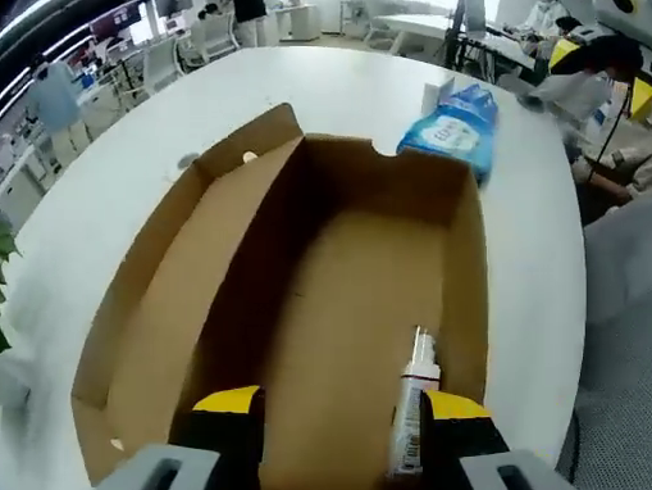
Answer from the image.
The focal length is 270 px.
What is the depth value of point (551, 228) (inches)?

Looks like 10.4 in.

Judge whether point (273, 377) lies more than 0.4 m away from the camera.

No.

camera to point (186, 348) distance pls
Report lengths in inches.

Estimated at 5.2 in.

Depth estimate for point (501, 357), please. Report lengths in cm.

Approximately 18.7 cm.

